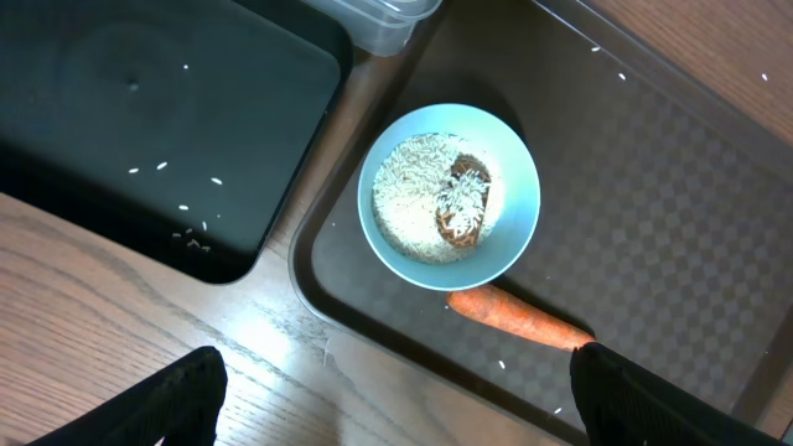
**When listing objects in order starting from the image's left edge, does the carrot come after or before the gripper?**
after

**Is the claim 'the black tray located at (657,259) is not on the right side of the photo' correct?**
no

